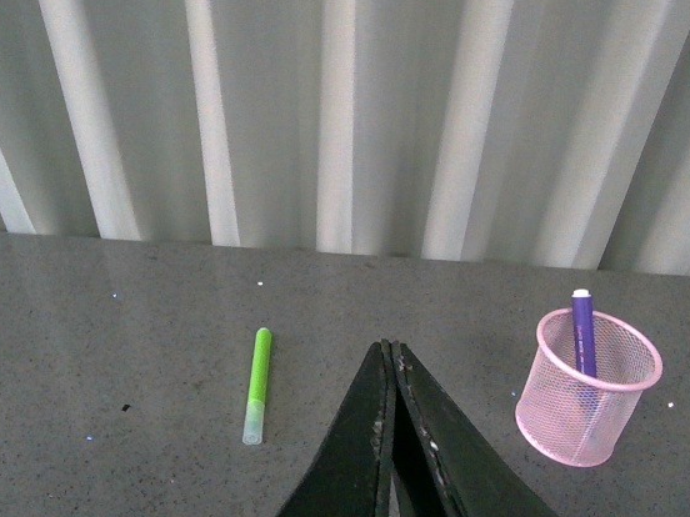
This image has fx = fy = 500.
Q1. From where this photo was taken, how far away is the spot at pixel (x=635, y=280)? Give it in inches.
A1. 26.1 inches.

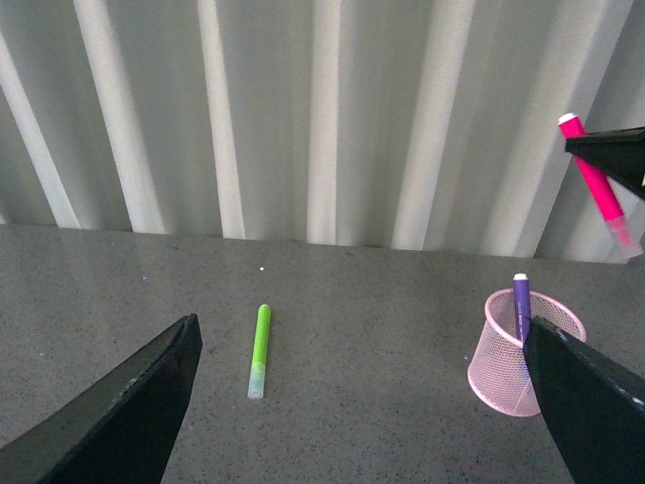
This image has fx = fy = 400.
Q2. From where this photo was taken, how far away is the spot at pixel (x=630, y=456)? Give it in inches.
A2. 2.7 inches.

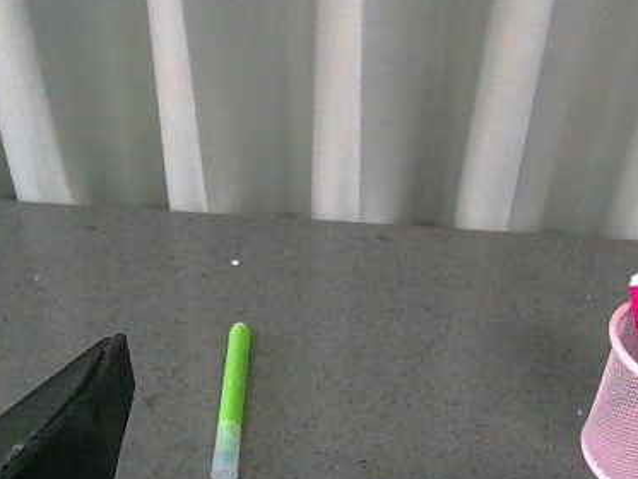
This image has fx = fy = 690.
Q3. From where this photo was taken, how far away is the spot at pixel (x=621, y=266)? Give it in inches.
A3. 24.8 inches.

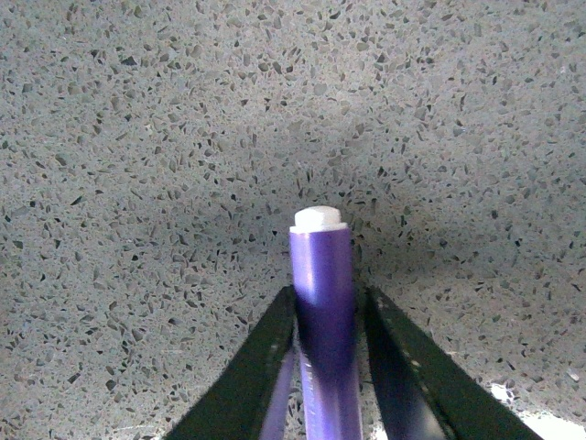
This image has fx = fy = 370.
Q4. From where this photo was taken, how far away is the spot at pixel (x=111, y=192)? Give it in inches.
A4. 4.1 inches.

